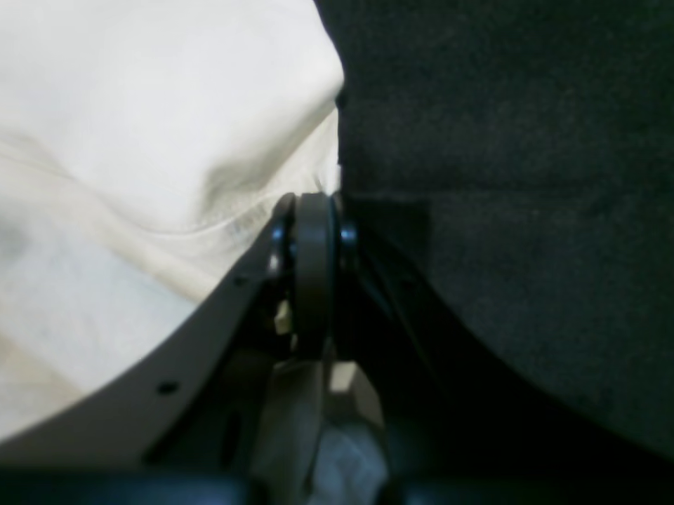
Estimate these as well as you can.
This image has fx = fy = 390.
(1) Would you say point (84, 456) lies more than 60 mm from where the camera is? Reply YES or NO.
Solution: NO
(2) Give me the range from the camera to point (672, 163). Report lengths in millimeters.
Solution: about 122 mm
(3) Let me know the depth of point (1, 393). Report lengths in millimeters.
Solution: about 127 mm
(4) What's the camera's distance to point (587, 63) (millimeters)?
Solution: about 116 mm
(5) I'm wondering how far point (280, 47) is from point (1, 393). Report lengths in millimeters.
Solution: about 148 mm
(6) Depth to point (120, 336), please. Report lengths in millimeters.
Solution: about 124 mm
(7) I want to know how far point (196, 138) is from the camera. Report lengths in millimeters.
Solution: about 113 mm
